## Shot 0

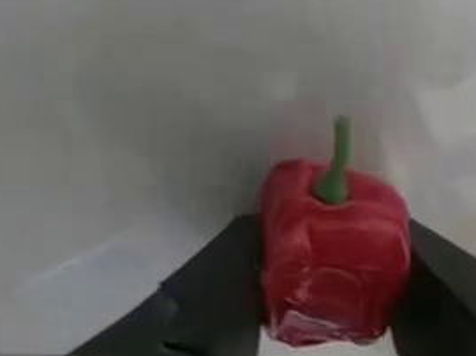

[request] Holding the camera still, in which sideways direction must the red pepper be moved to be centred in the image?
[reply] left
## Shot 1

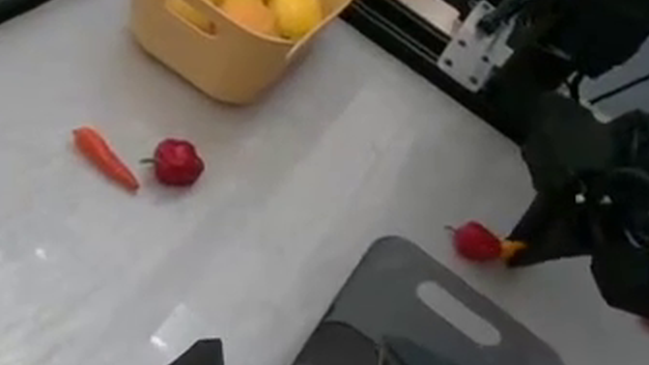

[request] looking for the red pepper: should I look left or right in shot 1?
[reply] left
